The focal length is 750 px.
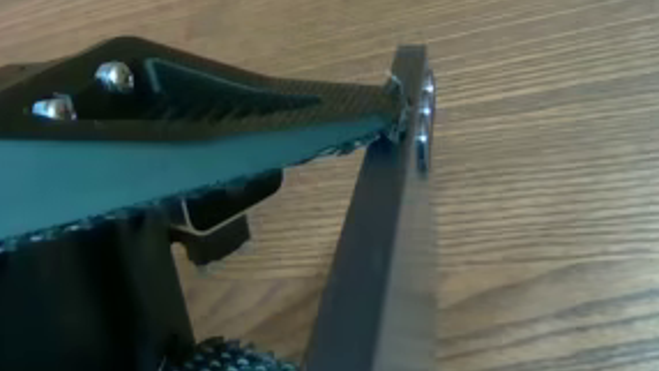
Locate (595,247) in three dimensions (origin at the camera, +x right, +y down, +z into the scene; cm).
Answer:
(12.3, 2.9, 33.1)

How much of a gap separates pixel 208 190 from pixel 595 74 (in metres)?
0.28

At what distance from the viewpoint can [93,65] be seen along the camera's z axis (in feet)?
0.52

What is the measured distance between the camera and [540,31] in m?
0.39

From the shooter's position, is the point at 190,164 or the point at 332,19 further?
the point at 332,19

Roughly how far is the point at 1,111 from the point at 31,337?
51 mm

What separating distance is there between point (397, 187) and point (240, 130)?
0.03 meters

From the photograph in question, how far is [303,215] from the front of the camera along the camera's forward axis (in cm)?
42.3

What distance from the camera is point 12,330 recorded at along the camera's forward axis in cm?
15.4

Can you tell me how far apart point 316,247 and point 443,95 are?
10.8 centimetres

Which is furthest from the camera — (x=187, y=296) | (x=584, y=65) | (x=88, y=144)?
(x=187, y=296)

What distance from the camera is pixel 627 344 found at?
0.31m

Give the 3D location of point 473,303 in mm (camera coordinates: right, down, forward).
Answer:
(70, 56, 352)

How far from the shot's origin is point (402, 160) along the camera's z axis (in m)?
0.13

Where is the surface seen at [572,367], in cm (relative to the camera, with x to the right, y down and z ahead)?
(10.7, 8.0, 31.7)

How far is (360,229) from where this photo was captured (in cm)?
10.9

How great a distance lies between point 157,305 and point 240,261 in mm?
232

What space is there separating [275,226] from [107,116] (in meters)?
0.28

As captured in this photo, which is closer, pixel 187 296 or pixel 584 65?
pixel 584 65

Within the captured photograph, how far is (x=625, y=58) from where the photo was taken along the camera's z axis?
14.04 inches

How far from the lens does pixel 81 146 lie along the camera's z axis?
128 millimetres

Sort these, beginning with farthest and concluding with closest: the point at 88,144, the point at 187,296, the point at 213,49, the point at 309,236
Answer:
1. the point at 213,49
2. the point at 187,296
3. the point at 309,236
4. the point at 88,144

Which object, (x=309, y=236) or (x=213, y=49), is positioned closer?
(x=309, y=236)
